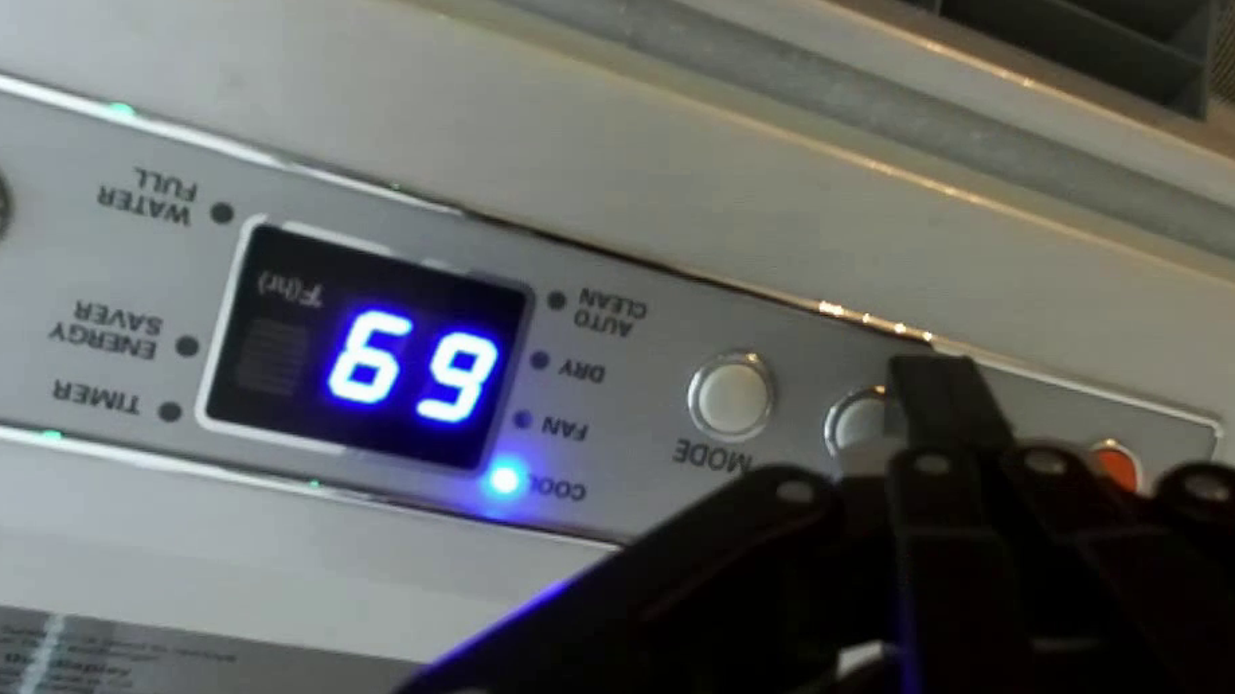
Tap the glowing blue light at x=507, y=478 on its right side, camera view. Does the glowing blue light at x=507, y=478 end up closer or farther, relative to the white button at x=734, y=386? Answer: farther
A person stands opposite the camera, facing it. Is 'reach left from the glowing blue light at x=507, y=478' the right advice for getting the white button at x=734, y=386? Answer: yes
